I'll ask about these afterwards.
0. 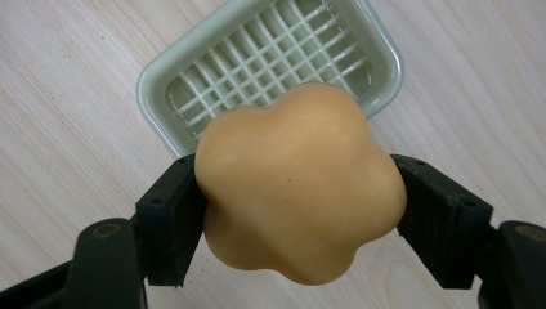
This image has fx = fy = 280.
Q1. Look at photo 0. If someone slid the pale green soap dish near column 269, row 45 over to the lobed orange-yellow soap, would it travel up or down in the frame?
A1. Down

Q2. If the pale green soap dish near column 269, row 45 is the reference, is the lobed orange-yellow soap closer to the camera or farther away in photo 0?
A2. Closer

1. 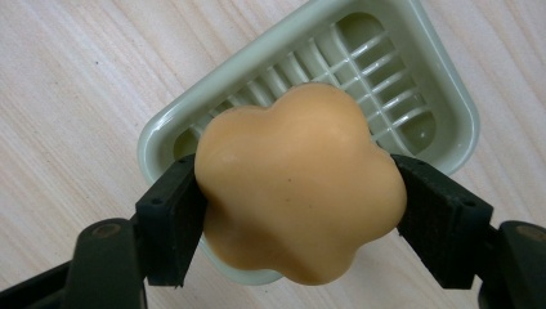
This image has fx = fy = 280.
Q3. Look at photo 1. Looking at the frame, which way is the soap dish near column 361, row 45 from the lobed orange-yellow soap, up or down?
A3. Up

